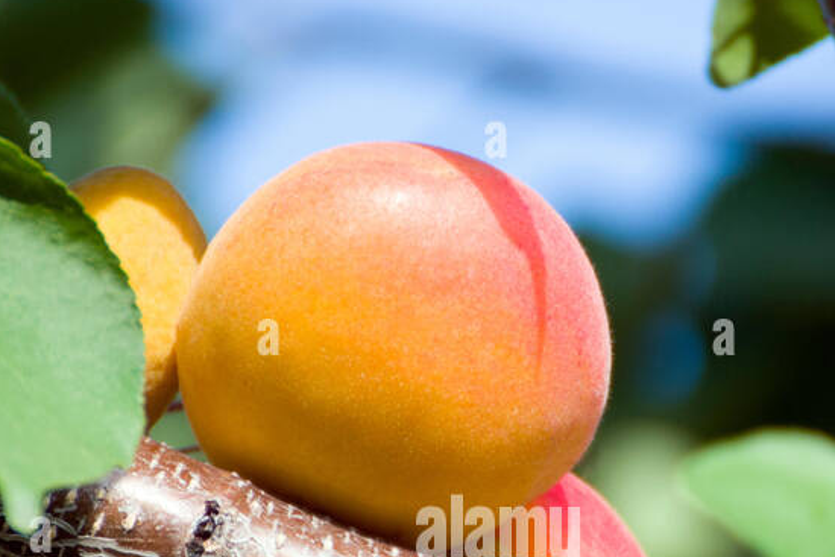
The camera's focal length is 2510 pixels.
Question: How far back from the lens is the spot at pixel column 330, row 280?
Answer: Around 0.272 metres.

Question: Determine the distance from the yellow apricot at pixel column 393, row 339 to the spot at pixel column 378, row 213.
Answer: Around 0.014 metres.

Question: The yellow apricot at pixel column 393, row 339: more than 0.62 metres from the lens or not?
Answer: No.

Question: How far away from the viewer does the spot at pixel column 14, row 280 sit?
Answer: Around 0.247 metres.

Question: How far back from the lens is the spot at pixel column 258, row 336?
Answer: Around 0.273 metres.

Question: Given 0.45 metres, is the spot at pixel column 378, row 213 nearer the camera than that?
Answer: Yes.

